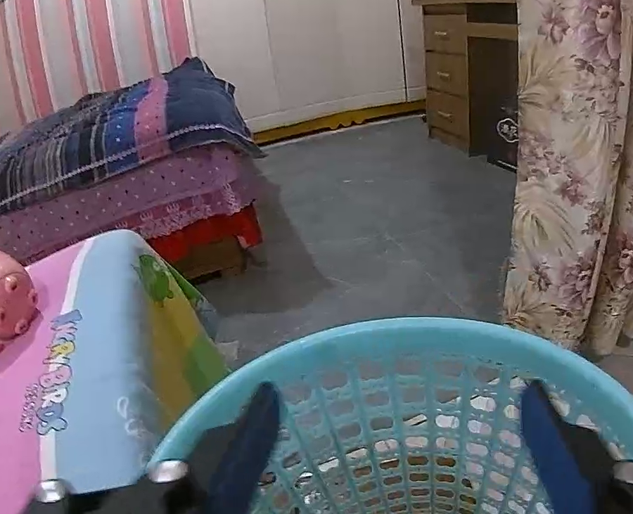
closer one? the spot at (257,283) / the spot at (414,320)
the spot at (414,320)

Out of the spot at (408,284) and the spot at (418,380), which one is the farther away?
the spot at (408,284)

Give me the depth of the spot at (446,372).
247mm

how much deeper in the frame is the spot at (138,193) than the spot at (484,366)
808mm

